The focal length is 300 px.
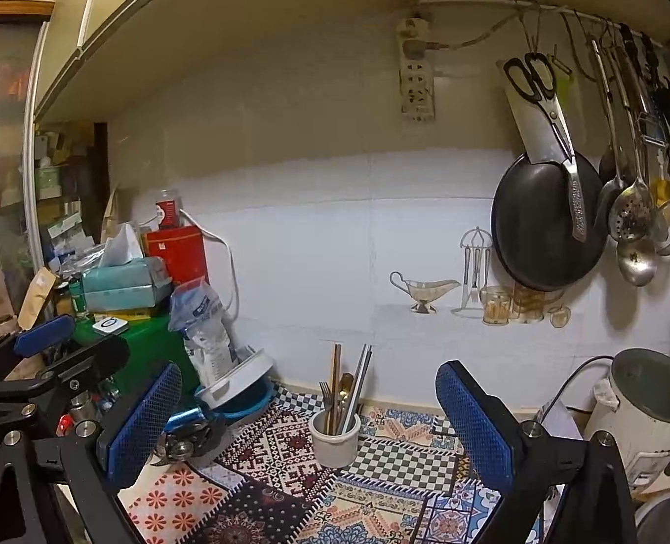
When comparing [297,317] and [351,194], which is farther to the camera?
[297,317]

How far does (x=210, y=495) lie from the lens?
15.86 inches

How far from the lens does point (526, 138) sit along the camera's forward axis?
35.9cm

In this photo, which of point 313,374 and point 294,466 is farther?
point 313,374

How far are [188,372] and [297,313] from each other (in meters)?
0.289

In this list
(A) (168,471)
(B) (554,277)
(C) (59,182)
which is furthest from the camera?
(C) (59,182)

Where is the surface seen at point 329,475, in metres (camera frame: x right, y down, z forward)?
(-0.003, 0.374, 0.471)

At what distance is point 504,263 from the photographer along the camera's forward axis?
0.450m

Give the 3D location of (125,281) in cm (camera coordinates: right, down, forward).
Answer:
(-45.4, 1.9, 55.1)

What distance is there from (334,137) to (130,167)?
2.231 ft

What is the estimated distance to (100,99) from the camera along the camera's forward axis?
569 mm

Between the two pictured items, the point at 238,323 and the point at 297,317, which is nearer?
the point at 297,317

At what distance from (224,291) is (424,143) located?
0.571 meters

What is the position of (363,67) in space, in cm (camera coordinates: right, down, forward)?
(6.2, -38.1, 47.6)

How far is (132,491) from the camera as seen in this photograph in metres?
0.366

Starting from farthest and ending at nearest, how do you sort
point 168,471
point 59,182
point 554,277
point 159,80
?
point 59,182 > point 159,80 > point 168,471 > point 554,277

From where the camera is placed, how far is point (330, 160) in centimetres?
55.2

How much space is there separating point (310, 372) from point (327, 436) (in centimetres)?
23.9

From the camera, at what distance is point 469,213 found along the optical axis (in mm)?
491

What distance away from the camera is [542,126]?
1.107 feet

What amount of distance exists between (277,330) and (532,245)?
563mm

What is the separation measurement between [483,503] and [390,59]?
0.793 m

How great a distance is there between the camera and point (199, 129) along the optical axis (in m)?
0.635
